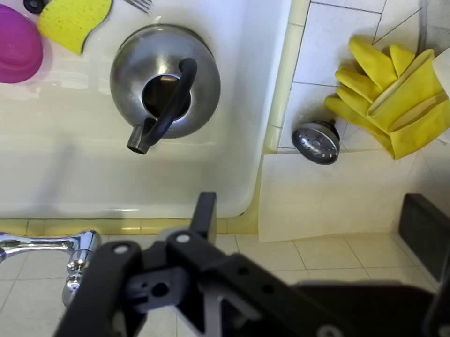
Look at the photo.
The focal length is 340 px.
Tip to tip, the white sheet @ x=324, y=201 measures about 0.294 m.
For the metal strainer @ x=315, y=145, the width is 0.074 m.
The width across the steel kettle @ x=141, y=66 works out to 0.182 m.
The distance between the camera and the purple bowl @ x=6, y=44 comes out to 0.570 m.
